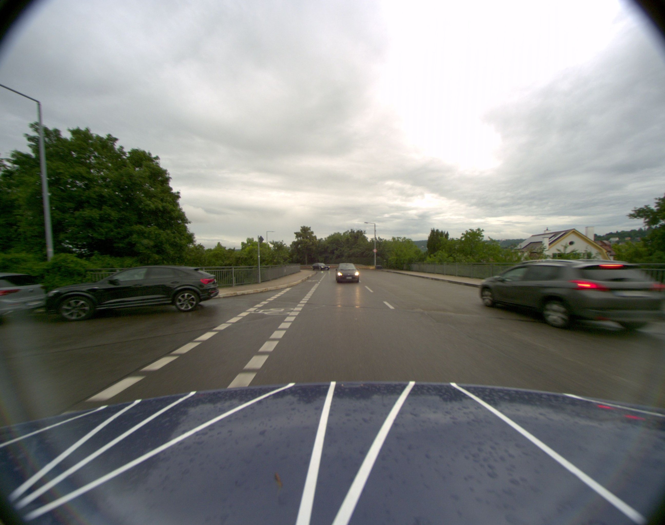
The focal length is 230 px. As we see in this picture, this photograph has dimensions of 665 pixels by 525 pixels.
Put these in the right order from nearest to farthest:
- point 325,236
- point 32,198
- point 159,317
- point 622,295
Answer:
point 622,295
point 159,317
point 32,198
point 325,236

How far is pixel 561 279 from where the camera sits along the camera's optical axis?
519cm

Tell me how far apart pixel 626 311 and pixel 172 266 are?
18.1 m

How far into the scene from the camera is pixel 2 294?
20.7 ft

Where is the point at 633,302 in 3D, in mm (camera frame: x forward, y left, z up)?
(3900, -5000, -623)

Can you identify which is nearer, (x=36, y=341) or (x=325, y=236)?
(x=36, y=341)

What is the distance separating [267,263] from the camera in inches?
1666

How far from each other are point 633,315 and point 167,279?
1103 cm

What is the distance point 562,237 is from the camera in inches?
1305

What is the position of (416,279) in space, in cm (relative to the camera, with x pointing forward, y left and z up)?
(2166, -767, -128)

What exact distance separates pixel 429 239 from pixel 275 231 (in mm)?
29993

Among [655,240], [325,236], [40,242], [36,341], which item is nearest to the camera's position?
[36,341]

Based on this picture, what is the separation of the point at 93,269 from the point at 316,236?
162 ft

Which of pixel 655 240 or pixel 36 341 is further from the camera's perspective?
pixel 655 240

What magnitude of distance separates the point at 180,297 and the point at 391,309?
698 centimetres

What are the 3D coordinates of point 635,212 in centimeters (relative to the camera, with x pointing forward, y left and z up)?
(2096, -2704, 476)

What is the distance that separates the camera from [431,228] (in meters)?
36.9

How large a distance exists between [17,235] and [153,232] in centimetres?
719

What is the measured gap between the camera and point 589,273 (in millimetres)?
4750

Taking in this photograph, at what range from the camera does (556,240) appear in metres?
33.9

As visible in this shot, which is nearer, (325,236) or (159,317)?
(159,317)

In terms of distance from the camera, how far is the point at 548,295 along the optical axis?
5422 mm

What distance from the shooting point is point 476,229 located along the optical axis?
1273 inches
